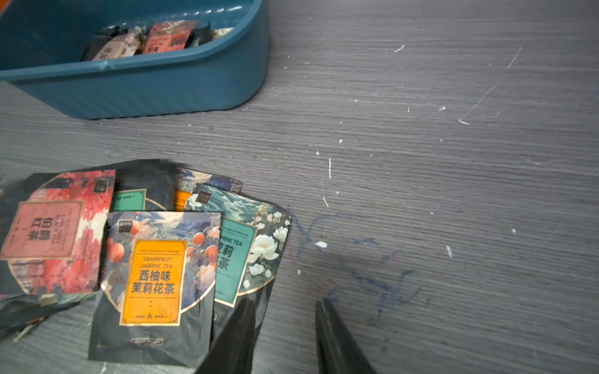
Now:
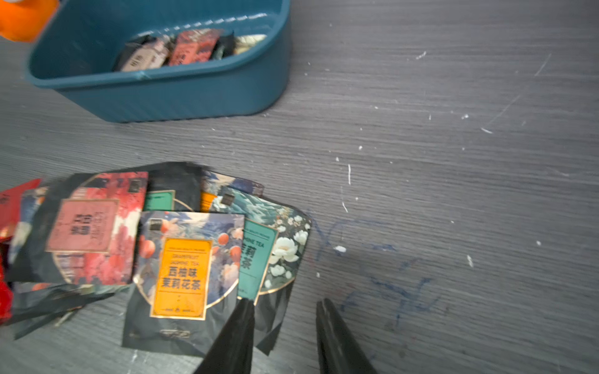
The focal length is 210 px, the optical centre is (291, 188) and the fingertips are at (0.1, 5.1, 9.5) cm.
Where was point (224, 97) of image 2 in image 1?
[198, 90]
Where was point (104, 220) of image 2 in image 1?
[66, 223]
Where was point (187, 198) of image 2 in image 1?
[159, 197]
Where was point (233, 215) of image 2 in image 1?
[209, 213]
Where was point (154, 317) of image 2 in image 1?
[124, 325]
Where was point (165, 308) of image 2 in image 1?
[136, 315]
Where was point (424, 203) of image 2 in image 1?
[404, 195]
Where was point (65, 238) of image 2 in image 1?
[21, 244]
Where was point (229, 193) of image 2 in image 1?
[205, 190]
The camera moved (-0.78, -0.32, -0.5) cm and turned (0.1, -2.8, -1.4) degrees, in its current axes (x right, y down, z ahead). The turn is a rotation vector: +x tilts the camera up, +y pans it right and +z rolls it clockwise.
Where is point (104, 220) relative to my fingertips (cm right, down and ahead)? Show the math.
Match in image 1: (66, 223)
Lens distortion: small
With the camera's turn undone = (66, 223) rotated by (-0.1, 2.8, 1.4) degrees = (86, 217)
Shift in x = 86 - 104 = -18 px
Pixels from centre = 86 - 291 = -205 px
Depth = (focal length × move right - pixels from centre × move ahead) / shift = (210 × (-0.78) - (-205) × (-0.5)) / (-18) = (-163.8 - 102.5) / (-18) = -266.3 / (-18) = 14.8 cm
Right of the camera ≈ -13.2 cm
Down from the camera ≈ 2.1 cm
Offset = (right, down, depth) - fingertips = (-13.2, 2.1, 14.8) - (0.1, 5.1, 9.5) = (-13.3, -3.0, 5.3) cm
Would the fingertips close on that exact spot? no
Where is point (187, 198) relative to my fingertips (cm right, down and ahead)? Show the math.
Match in image 1: (159, 197)
Lens distortion: small
With the camera's turn undone = (159, 197) rotated by (-0.1, 2.8, 1.4) degrees = (173, 194)
Shift in x = 173 - 187 = -14 px
Pixels from centre = 173 - 291 = -118 px
Depth = (focal length × move right - pixels from centre × move ahead) / shift = (210 × (-0.78) - (-118) × (-0.5)) / (-14) = (-163.8 - 59) / (-14) = -222.8 / (-14) = 15.9 cm
Right of the camera = (x - centre x) × depth / focal length = (187 - 291) × 15.9 / 210 = -7.9 cm
Down from the camera = (y - centre y) × depth / focal length = (198 - 188) × 15.9 / 210 = 0.8 cm
Offset = (right, down, depth) - fingertips = (-7.9, 0.8, 15.9) - (0.1, 5.1, 9.5) = (-8.0, -4.3, 6.4) cm
Would the fingertips close on that exact spot? no
